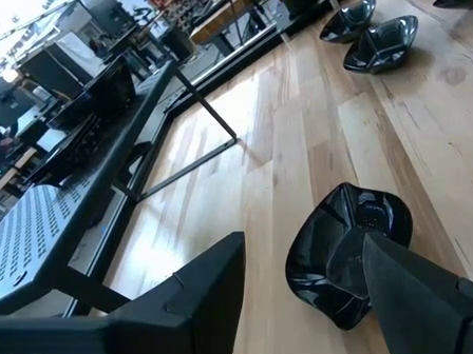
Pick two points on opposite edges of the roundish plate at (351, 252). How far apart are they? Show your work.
Physical span ≈ 8.8 cm
Opposite edges: (313, 306), (382, 191)
Apparent span = sqrt((382 - 313)^2 + (306 - 191)^2) = 134 px
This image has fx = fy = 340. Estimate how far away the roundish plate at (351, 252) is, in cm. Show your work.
Distance from the camera = focal length * physical span / apparent span = 340 * 8.8 / 134 = 22.3 cm
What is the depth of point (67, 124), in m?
0.370
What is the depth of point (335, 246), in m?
0.229
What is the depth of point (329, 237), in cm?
23.5
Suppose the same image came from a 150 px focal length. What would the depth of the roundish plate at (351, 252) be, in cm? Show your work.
Distance from the camera = focal length * physical span / apparent span = 150 * 8.8 / 134 = 9.9 cm
